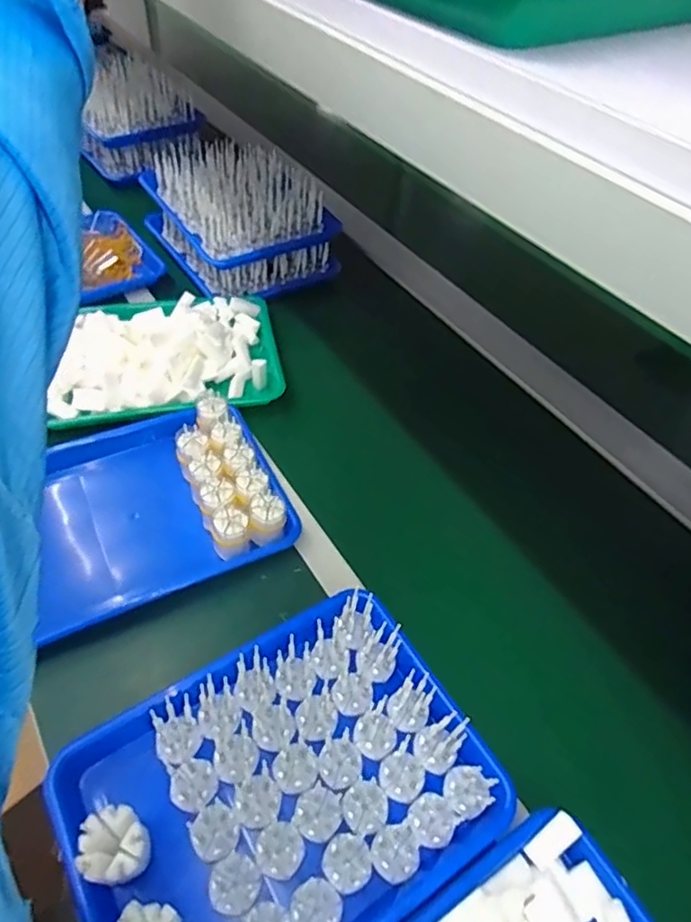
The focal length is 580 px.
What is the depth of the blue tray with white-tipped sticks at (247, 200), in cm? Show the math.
Edge pixels: (147, 189), (320, 189)
Actual span ≈ 29.8 cm
Apparent span = 320 - 147 = 173 px
Distance from the camera = focal length * actual span / apparent span = 580 * 29.8 / 173 = 99.9 cm
